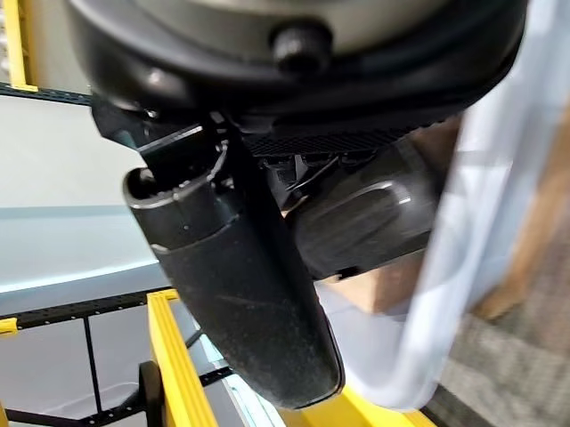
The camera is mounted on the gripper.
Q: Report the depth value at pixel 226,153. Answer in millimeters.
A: 63 mm
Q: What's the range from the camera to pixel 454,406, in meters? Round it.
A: 0.65 m
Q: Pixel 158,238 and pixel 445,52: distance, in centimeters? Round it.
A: 7 cm
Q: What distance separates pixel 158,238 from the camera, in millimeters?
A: 65 mm
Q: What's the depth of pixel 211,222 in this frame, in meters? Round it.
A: 0.07 m
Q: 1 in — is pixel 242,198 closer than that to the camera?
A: no
